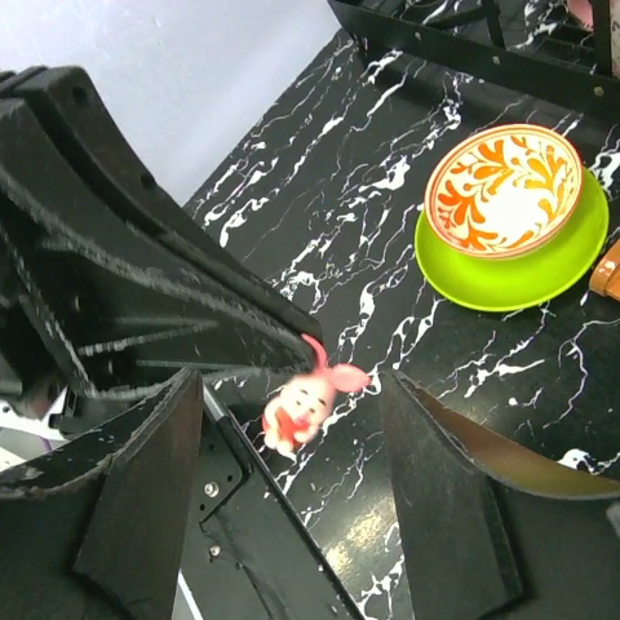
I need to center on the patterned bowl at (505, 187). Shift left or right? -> Right, as far as I can tell.
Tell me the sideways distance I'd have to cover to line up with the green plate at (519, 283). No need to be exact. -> Close to 18 centimeters right.
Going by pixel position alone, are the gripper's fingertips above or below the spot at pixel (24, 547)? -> The gripper's fingertips appear above the spot at pixel (24, 547) in the 2D image.
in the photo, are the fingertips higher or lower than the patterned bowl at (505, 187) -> The fingertips are lower in the photo.
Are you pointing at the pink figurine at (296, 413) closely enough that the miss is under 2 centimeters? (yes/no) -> no
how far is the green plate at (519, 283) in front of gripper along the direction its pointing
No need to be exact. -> About 20 centimeters.
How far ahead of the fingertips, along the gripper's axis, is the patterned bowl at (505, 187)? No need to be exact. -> Around 27 centimeters forward.
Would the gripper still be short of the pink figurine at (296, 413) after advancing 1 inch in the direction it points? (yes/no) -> no
